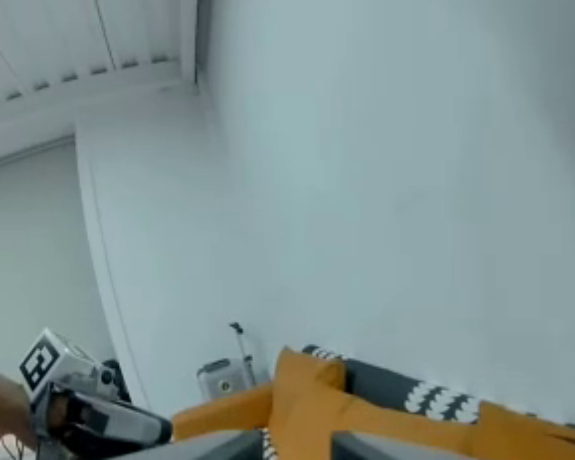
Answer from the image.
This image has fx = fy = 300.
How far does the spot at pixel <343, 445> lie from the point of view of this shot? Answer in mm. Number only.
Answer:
90
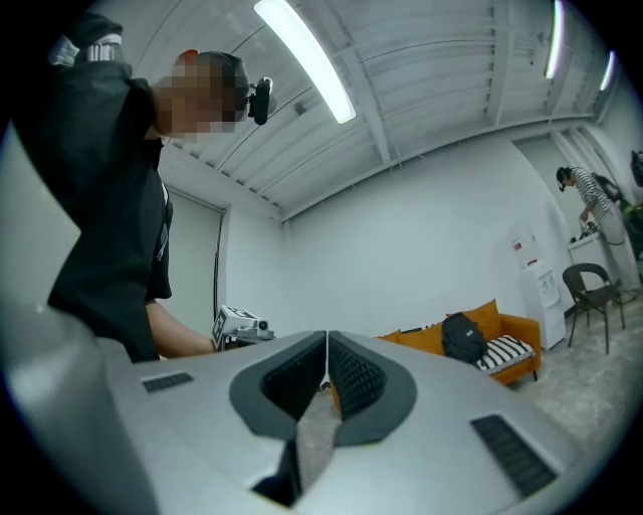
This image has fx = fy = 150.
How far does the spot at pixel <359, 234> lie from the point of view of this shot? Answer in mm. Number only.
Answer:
1945
